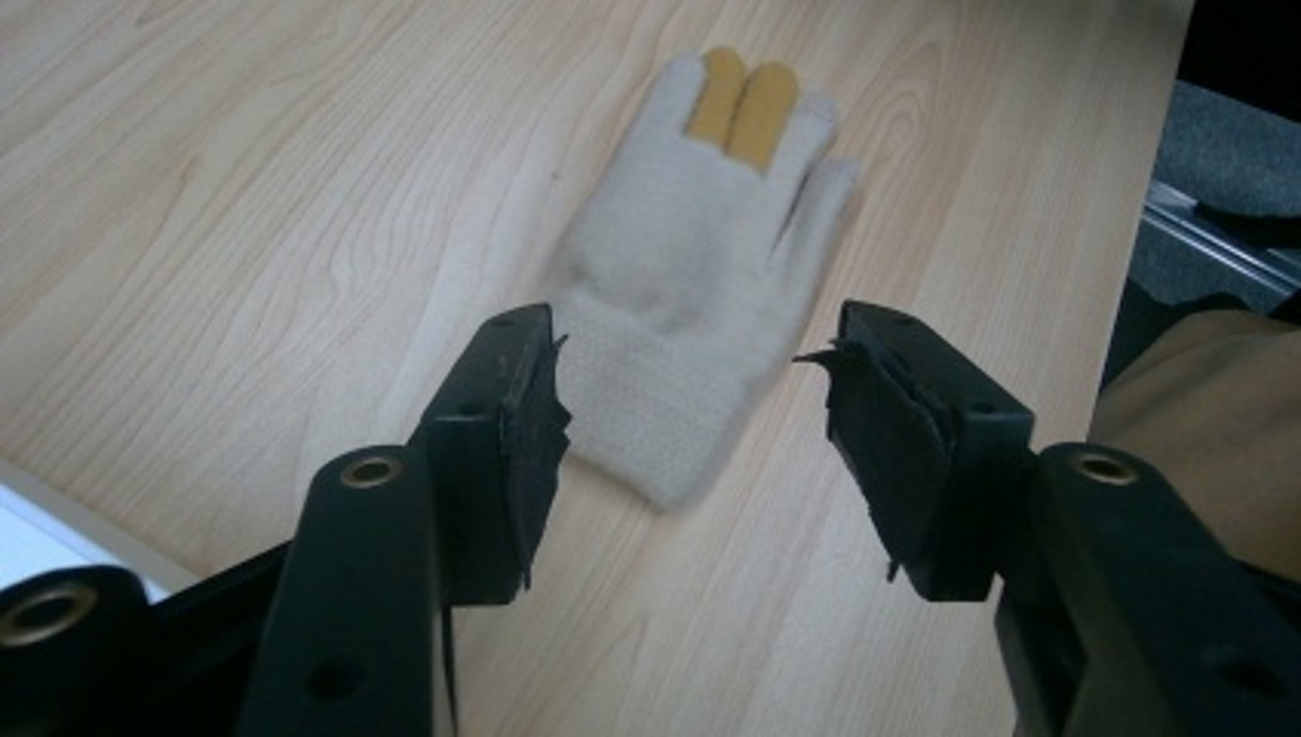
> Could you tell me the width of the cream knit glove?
Roughly 91 millimetres.
